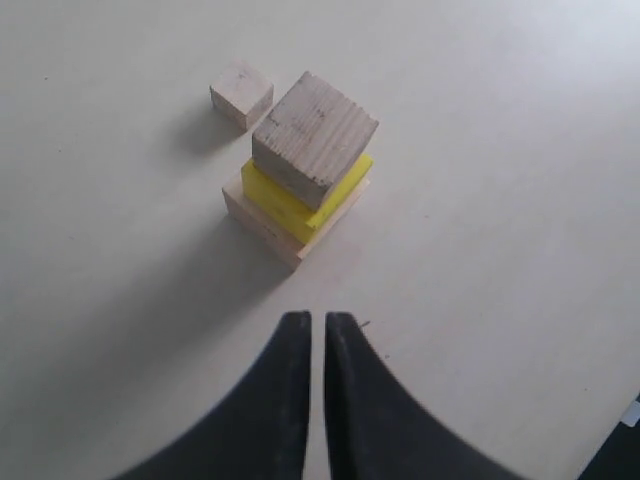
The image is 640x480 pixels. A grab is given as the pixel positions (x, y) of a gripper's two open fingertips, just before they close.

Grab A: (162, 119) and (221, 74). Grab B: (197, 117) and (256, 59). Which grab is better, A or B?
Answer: B

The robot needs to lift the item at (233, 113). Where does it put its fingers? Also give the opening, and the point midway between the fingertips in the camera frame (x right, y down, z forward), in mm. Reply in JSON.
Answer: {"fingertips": [[198, 95], [286, 102]], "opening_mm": 79, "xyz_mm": [-68, -108, 449]}

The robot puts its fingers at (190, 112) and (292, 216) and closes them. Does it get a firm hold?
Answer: No

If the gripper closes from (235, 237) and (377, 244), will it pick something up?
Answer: No

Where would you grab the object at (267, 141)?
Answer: [[240, 129], [382, 164]]

